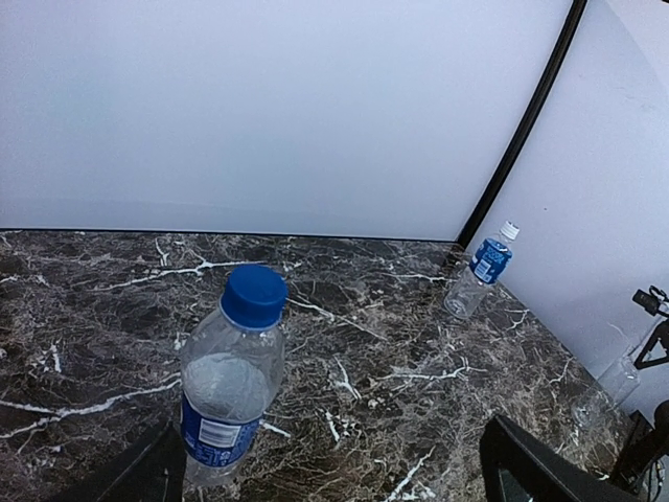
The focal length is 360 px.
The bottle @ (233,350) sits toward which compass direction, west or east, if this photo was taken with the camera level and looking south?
east
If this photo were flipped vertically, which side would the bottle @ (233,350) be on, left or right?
left
